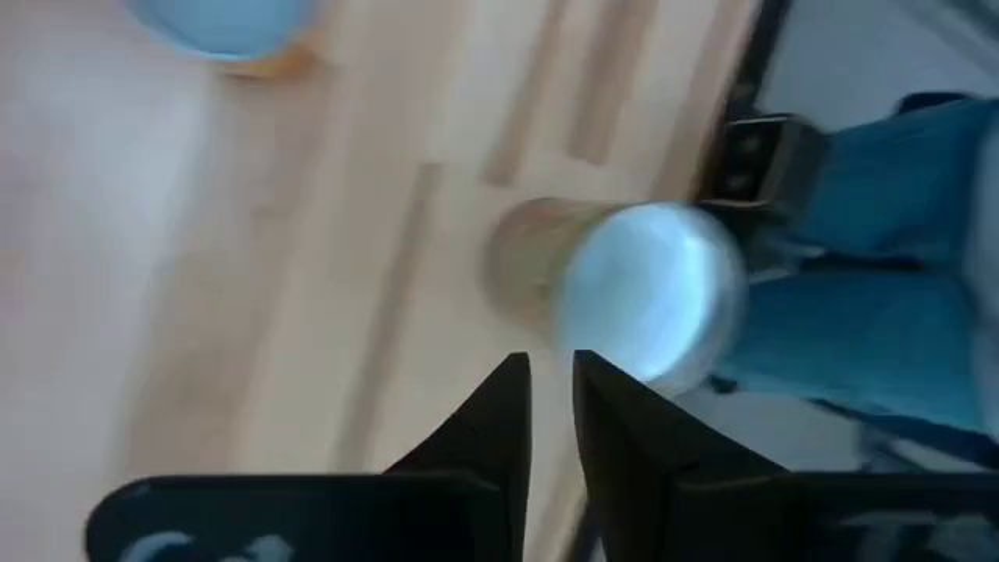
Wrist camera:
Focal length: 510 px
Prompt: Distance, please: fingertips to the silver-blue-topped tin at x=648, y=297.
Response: about 6.2 centimetres

